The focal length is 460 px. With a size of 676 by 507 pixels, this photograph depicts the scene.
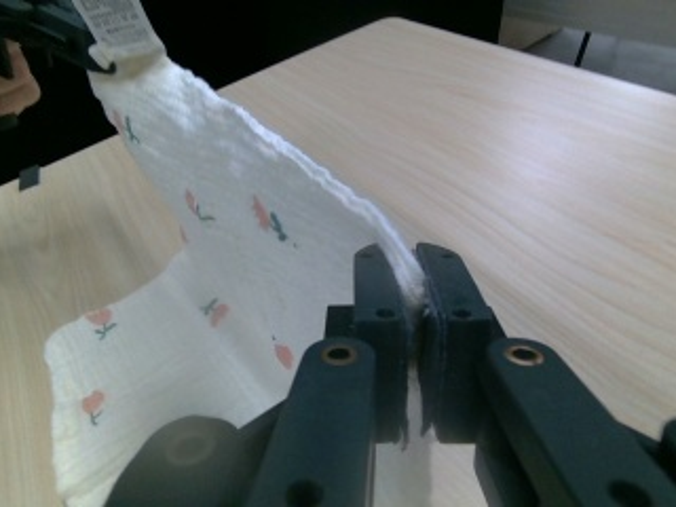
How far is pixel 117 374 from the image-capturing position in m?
0.299

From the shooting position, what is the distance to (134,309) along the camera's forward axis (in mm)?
339

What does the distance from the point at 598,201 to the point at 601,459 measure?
326mm

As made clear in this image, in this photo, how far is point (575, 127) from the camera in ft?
1.288

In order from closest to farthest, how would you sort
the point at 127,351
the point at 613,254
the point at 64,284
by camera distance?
1. the point at 613,254
2. the point at 127,351
3. the point at 64,284

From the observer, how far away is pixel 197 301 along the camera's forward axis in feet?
1.085

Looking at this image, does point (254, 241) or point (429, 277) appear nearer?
point (429, 277)

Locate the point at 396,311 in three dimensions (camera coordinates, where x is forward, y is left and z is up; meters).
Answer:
(0.078, -0.010, -0.010)

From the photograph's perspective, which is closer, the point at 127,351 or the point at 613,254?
the point at 613,254

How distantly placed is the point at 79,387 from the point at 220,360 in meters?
0.094

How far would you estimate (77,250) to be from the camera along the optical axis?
41.0cm

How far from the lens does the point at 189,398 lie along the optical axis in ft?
0.898

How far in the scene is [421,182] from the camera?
380 mm

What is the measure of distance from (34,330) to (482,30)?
52.84 inches

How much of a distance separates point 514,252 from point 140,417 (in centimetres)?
25.6

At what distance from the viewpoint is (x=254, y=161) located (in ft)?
0.561

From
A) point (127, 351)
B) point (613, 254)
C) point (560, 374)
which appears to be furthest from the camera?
point (127, 351)

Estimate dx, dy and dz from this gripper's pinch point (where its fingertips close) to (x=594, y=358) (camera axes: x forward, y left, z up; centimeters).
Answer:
(13.0, -12.5, -5.1)

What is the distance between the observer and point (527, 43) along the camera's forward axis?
1.886 meters

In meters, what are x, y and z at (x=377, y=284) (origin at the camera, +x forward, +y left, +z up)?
(0.088, -0.008, -0.006)

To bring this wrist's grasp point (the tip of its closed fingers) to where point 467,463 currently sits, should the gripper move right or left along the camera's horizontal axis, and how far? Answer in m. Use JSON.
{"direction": "right", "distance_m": 0.048}

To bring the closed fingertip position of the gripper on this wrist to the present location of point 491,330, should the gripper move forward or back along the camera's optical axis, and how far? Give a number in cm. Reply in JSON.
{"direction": "back", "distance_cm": 3.6}

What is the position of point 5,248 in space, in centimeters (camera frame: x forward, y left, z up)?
(43.6, 30.5, 0.5)

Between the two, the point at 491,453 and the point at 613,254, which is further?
the point at 613,254

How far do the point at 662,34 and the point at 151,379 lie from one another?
154.7 cm

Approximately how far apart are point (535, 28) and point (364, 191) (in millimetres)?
1910

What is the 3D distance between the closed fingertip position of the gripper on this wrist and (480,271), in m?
0.205
